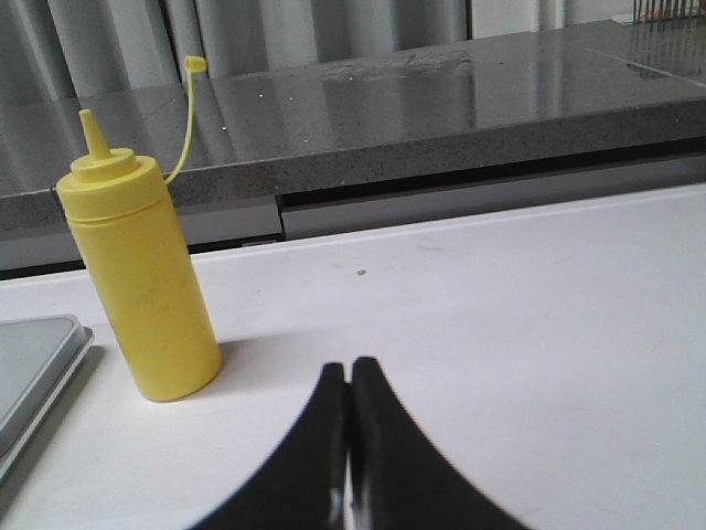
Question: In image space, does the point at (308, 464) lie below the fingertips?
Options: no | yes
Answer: yes

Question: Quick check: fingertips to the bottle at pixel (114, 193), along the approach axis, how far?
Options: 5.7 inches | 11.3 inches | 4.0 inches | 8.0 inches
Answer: 8.0 inches

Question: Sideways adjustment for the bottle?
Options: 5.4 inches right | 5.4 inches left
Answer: 5.4 inches left

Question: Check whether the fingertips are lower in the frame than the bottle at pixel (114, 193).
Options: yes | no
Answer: yes

